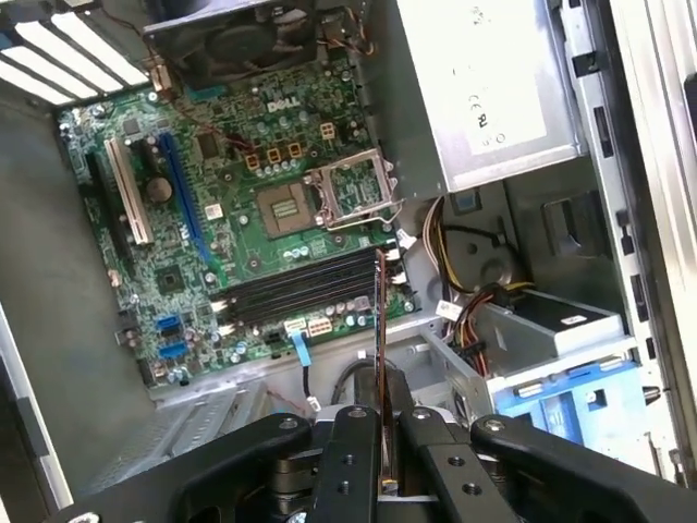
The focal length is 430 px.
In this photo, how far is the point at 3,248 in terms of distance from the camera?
25.8 cm

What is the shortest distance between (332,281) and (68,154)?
242mm

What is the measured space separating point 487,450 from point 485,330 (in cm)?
26.7

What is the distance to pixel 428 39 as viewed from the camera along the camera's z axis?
8.83 inches

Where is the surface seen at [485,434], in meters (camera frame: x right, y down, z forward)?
(0.033, 0.041, 0.104)

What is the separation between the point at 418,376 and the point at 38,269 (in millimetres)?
310

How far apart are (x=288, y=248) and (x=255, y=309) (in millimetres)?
59

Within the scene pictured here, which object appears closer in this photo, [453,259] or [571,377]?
[571,377]

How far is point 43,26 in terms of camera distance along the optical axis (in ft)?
0.802

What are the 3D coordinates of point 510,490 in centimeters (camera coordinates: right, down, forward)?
(3.8, 5.2, 10.0)

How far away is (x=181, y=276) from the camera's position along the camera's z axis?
366mm

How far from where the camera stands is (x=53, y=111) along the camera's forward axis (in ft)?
1.137

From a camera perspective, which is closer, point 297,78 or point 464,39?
point 464,39

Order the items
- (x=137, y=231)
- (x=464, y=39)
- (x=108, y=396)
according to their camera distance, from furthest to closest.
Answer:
(x=137, y=231) → (x=108, y=396) → (x=464, y=39)

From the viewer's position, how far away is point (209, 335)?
37.0 centimetres

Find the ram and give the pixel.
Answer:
[380,316]

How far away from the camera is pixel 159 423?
0.338 metres

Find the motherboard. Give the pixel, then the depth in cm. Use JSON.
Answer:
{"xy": [219, 229], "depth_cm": 36.5}

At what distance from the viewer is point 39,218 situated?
300 millimetres
